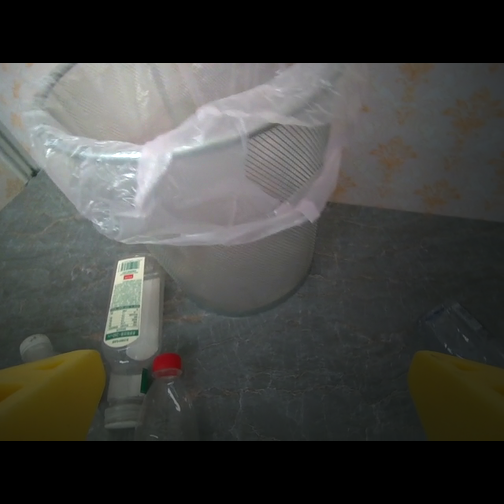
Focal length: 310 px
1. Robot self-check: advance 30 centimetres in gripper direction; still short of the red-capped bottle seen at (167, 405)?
No.
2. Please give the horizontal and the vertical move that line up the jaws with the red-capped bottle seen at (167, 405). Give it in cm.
left: 9.7, down: 22.9
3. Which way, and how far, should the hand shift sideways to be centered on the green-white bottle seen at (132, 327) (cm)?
left: 14.2
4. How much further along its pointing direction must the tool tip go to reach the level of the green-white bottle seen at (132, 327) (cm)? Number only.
21.1
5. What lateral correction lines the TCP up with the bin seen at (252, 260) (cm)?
left: 0.3
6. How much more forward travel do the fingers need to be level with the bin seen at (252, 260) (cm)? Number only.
20.8
